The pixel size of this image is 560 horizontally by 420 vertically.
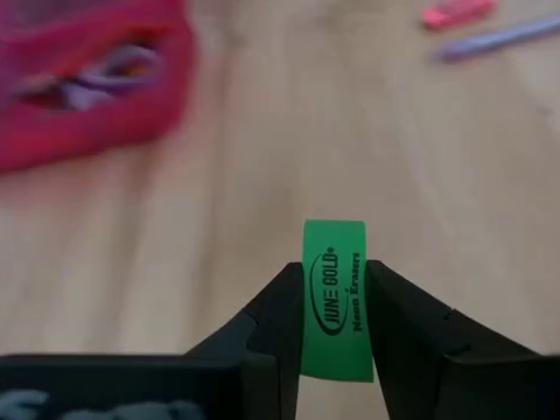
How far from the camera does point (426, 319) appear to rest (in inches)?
2.71

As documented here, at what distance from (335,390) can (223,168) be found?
5.77 inches

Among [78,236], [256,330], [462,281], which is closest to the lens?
[256,330]

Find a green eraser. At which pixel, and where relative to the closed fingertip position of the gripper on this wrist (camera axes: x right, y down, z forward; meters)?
[336,296], offset (0.001, 0.004, -0.008)

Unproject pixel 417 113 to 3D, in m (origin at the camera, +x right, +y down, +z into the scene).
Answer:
(0.082, -0.058, 0.223)

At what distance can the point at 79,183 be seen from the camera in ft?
0.897

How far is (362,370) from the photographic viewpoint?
93 millimetres

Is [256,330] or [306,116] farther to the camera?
[306,116]

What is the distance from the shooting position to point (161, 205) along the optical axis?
0.779 ft

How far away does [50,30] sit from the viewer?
0.356 meters

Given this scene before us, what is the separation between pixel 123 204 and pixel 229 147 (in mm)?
78

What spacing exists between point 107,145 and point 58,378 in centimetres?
27.6

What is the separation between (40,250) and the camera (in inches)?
9.65

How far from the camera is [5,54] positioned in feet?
1.200

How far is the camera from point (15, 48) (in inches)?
14.41

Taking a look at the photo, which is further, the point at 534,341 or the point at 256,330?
the point at 534,341

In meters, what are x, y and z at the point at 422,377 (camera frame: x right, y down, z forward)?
(0.025, 0.029, 0.065)

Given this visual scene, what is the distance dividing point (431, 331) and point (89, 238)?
0.227 metres
